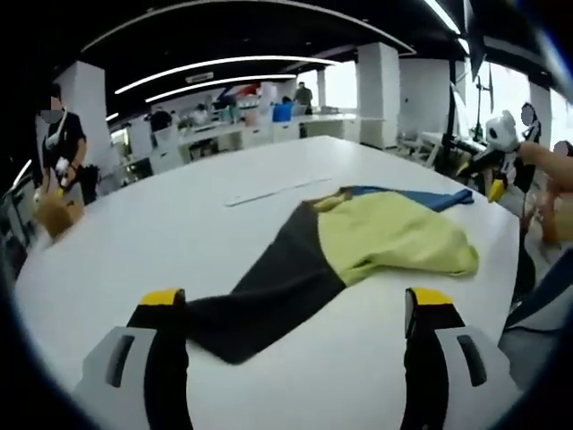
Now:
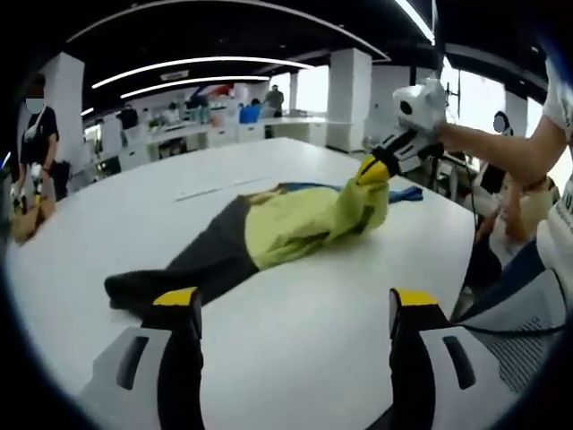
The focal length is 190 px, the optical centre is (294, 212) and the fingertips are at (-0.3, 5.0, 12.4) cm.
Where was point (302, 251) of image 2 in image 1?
[387, 262]
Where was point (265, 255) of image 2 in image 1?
[350, 269]
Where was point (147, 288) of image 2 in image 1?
[209, 314]
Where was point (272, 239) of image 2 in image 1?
[354, 251]
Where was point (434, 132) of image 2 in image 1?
[511, 150]
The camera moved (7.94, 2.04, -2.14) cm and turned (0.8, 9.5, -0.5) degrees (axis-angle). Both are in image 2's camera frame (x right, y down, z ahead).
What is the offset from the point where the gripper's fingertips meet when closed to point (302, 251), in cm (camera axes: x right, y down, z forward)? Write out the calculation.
Match in image 1: (387, 262)
Lens distortion: too large to triangulate
Depth by eye ~ 29.1 cm
Right of the camera = (x - centre x) * depth / focal length = (302 - 294) * 29.1 / 190 = 1.2 cm
Down from the camera = (y - centre y) * depth / focal length = (251 - 212) * 29.1 / 190 = 6.0 cm
Offset = (right, down, depth) - fingertips = (1.2, 6.0, 29.1) - (-0.3, 5.0, 12.4) = (1.5, 1.0, 16.7) cm
Between the fingers? no
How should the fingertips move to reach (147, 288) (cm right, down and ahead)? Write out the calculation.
Match in image 1: (209, 314)
Lens distortion: too large to triangulate
Depth by eye ~ 17.8 cm
Right of the camera ~ -19.2 cm
Down from the camera ~ 9.9 cm
Offset = (right, down, depth) - fingertips = (-19.2, 9.9, 17.8) - (-0.3, 5.0, 12.4) = (-18.9, 4.9, 5.4) cm
Between the fingers? no
